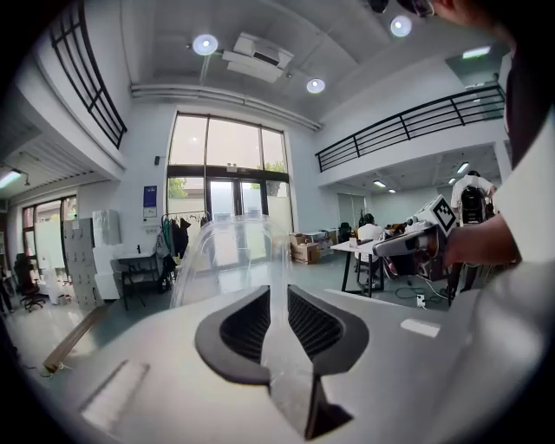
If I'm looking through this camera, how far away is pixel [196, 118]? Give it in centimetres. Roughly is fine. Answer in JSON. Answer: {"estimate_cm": 286}
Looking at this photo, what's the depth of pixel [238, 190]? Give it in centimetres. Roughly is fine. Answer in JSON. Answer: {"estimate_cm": 346}
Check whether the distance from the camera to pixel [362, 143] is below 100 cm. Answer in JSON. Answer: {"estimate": false}
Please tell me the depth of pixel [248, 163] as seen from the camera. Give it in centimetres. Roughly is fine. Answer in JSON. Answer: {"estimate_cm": 365}
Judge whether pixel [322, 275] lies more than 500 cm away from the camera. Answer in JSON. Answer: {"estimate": false}
